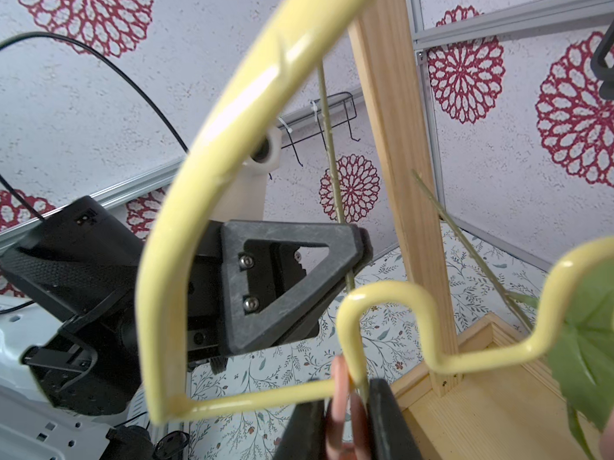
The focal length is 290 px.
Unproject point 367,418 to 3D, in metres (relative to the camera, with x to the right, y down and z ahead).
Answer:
(0.017, 0.049, 0.081)

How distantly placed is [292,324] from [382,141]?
175 mm

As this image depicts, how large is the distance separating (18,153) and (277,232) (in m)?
0.603

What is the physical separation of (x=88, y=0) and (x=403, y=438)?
670 mm

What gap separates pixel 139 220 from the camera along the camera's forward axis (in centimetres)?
63.3

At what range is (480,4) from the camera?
475 mm

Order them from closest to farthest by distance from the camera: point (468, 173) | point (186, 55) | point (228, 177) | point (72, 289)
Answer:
point (228, 177) → point (72, 289) → point (186, 55) → point (468, 173)

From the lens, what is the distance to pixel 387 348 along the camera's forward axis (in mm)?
529

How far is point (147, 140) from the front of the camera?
587 millimetres

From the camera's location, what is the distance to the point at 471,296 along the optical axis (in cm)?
54.4

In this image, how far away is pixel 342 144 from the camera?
693mm

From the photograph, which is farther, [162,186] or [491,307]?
[162,186]

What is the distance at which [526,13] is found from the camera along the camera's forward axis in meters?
0.386

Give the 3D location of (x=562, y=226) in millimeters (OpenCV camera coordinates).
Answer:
(483, -5, 493)

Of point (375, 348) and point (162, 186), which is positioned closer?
point (375, 348)

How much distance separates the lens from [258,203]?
0.684 ft

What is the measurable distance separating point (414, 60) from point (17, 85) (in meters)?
0.600
